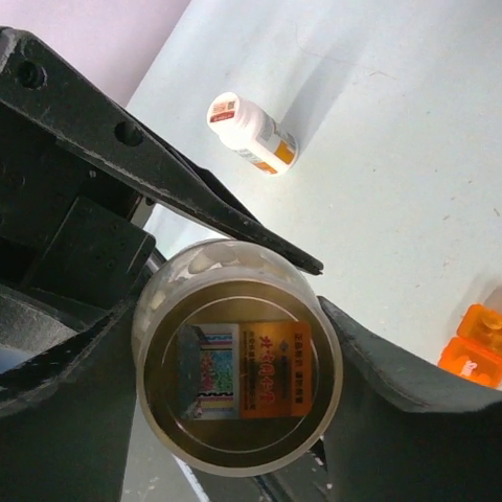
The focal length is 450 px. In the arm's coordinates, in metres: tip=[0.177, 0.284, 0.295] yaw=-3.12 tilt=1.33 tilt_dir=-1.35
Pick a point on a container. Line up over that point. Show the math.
Container: pixel (234, 342)
Spot straight below the gripper: (225, 304)
Error right in the picture ≈ 0.021 m
Error up in the picture ≈ -0.017 m
Picture right, in the arm's axes = (cos(yaw), sin(yaw)) = (cos(-3.12), sin(-3.12)) = (-1.000, -0.022)
Picture up, in the arm's axes = (-sin(yaw), cos(yaw)) = (0.022, -1.000)
Move = error right × picture right + error up × picture up = 0.021 × (-1.000, -0.022) + (-0.017) × (0.022, -1.000) = (-0.021, 0.017) m
Target = tip + move = (0.177, 0.284) + (-0.021, 0.017) = (0.156, 0.301) m
Length of the move = √((-0.021)² + 0.017²) = 0.027 m
Lined up already (within 0.02 m)? 0.027 ≥ 0.02, so no
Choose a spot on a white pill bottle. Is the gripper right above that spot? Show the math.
White pill bottle: pixel (250, 133)
Spot straight below the gripper: (225, 304)
Error right in the picture ≈ -0.115 m, after correcting for the viewing angle (in raw pixels, the point is right of the landing spot)
Error up in the picture ≈ 0.227 m
Picture right, in the arm's axes = (cos(yaw), sin(yaw)) = (cos(-3.12), sin(-3.12)) = (-1.000, -0.022)
Picture up, in the arm's axes = (-sin(yaw), cos(yaw)) = (0.022, -1.000)
Move = error right × picture right + error up × picture up = -0.115 × (-1.000, -0.022) + 0.227 × (0.022, -1.000) = (0.120, -0.224) m
Target = tip + move = (0.177, 0.284) + (0.120, -0.224) = (0.297, 0.060) m
Length of the move = √(0.120² + (-0.224)²) = 0.254 m
Lined up (within 0.02 m)? 0.254 ≥ 0.02, so no
